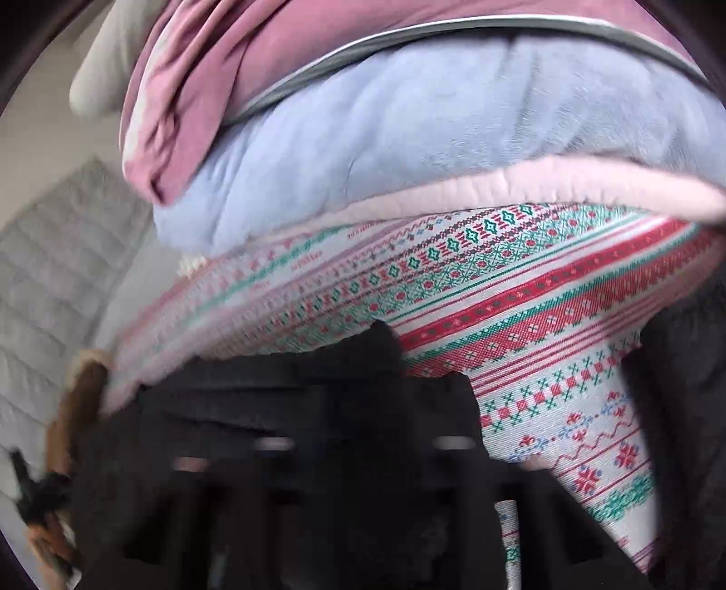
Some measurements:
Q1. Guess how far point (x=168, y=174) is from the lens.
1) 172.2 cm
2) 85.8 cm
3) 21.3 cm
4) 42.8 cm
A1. 3

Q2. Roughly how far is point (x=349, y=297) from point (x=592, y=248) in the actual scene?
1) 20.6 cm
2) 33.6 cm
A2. 1

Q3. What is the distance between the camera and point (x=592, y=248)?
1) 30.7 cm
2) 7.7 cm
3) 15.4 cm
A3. 3

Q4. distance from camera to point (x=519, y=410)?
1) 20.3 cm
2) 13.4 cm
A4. 2

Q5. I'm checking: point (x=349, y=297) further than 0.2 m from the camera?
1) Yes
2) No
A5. 1

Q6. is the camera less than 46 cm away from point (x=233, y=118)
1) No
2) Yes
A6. 2

